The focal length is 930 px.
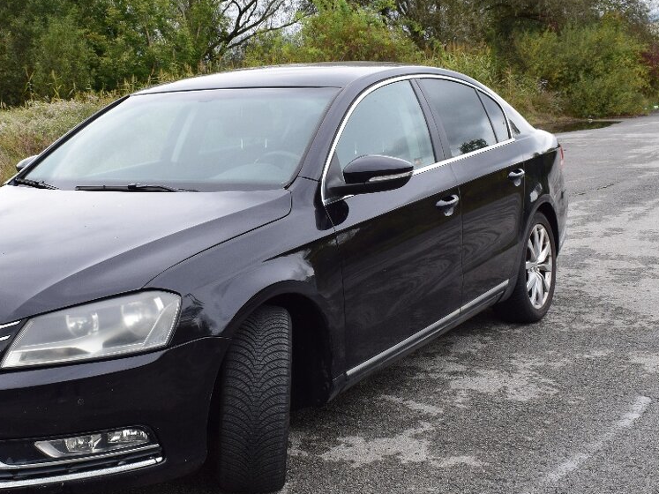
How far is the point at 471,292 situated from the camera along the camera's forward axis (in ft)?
15.7

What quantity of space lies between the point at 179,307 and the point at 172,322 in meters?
0.06

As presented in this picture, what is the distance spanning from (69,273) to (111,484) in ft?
2.27

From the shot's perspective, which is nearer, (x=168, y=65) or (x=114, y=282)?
(x=114, y=282)

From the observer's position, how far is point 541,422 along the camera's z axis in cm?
407

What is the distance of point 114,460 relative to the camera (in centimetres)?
289

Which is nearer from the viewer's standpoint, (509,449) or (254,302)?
(254,302)

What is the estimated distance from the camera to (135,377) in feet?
9.30

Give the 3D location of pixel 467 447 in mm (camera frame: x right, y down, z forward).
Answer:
(553, 812, 3803)

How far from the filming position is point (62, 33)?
29.8m

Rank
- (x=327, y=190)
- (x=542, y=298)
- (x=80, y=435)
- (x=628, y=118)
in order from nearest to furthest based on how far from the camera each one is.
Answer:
(x=80, y=435), (x=327, y=190), (x=542, y=298), (x=628, y=118)

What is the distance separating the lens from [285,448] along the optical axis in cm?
329

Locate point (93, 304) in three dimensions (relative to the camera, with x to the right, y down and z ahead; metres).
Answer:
(-0.74, 0.18, 2.87)

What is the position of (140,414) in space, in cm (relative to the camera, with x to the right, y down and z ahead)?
(-59, 53, 288)

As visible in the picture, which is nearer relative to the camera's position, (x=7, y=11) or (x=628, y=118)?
(x=628, y=118)

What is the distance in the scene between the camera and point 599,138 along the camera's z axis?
18929mm

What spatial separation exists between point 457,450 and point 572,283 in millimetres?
3151

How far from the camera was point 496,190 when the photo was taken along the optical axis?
5001mm

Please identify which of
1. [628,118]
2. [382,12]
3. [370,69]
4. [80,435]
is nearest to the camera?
[80,435]

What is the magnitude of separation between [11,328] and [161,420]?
552 millimetres

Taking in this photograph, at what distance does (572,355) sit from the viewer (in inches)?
199

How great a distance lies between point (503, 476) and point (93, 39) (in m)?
30.3

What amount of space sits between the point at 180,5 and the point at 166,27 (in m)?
1.44
